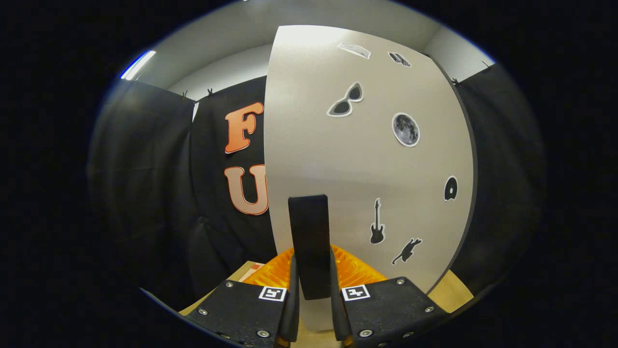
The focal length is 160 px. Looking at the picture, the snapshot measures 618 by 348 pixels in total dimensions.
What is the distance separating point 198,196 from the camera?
30.45 inches

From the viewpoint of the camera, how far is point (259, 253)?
0.795 m

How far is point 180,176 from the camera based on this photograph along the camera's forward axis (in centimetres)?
70.6

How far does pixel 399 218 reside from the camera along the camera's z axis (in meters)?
0.187

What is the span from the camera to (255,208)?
2.521 ft

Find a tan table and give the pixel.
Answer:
(454,295)

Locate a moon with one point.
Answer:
(406, 129)

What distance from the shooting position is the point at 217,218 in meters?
0.803

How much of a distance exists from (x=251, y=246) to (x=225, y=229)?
20.2 cm

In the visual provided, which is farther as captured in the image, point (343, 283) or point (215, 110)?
point (215, 110)

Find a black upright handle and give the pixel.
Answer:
(310, 232)

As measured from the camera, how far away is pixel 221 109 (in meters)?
0.773

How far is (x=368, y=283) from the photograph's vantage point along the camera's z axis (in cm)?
7.4

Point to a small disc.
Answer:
(450,188)

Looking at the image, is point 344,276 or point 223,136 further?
point 223,136

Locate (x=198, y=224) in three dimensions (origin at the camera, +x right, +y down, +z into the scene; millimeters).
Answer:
(-709, 315, 748)

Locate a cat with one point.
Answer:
[407,250]

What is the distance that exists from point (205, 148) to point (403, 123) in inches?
39.52

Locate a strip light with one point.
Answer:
(137, 65)

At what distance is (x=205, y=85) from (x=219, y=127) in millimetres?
589

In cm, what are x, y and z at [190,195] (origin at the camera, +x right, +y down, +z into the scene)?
(-75.6, 10.9, 74.9)

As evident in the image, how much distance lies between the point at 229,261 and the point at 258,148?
82.9 centimetres
